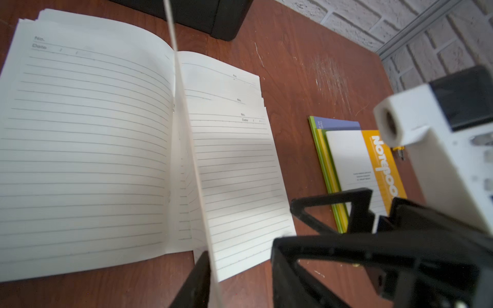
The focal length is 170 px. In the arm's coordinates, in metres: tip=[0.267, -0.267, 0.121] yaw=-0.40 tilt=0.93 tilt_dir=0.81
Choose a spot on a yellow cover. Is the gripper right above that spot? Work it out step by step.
Yellow cover: at (347, 160)
Going straight down, the gripper lands at: (201, 245)
Error right in the image ≈ 0.242 m
Error up in the image ≈ 0.121 m
Image right, in the arm's axes = (cos(yaw), sin(yaw)) = (cos(-0.40), sin(-0.40)) = (0.921, -0.389)
Image up, in the arm's axes = (-sin(yaw), cos(yaw)) = (0.389, 0.921)
Move = error right · image right + error up · image up = 0.242 · (0.921, -0.389) + 0.121 · (0.389, 0.921) = (0.270, 0.017) m
New position = tip + move = (0.267, -0.267) + (0.270, 0.017) = (0.537, -0.250) m
Length of the move = √(0.270² + 0.017²) = 0.271 m
Lined up (within 0.02 m)? 0.271 ≥ 0.02, so no
